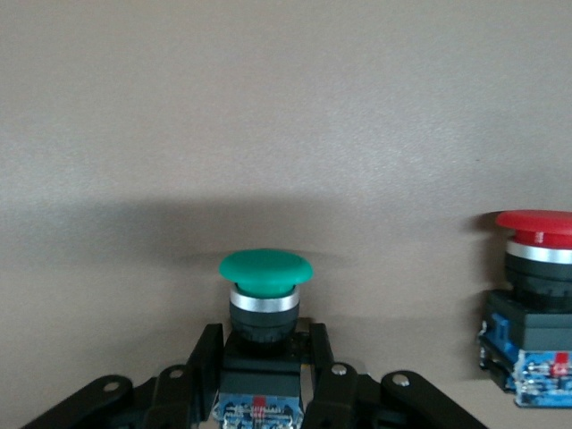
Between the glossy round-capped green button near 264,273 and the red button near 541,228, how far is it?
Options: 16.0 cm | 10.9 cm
10.9 cm
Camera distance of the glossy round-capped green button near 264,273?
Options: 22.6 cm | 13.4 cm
13.4 cm
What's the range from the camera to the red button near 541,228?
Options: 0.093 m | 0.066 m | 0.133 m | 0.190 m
0.133 m
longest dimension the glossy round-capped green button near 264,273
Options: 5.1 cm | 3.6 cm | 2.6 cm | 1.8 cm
3.6 cm
